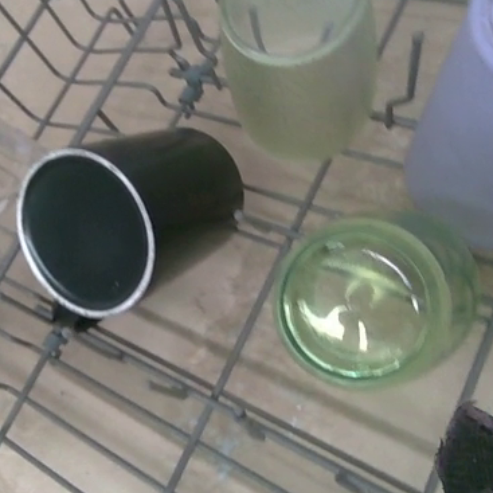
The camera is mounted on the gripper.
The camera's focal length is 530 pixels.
> Should a centred tool travel away from or towards the left side of the frame to grab the dark cup?
A) away from
B) towards
B)
> Is a rightward sweep from the image centre the one that risks meeting the dark cup?
A) no
B) yes
A)
